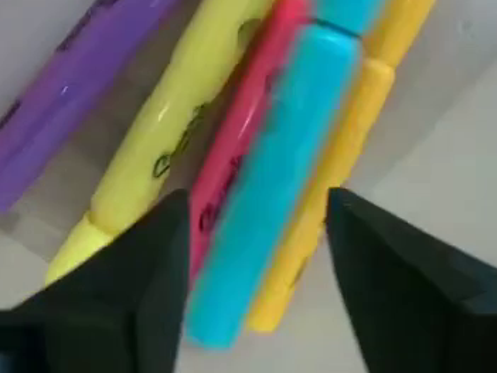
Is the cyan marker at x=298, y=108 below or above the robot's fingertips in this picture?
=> The cyan marker at x=298, y=108 appears above the robot's fingertips in the picture.
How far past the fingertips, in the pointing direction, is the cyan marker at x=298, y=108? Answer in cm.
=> 1.8 centimetres from the fingertips.
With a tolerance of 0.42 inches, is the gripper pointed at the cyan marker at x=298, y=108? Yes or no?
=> No
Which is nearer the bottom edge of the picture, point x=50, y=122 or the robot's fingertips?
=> The robot's fingertips are closer to the bottom edge than point x=50, y=122.
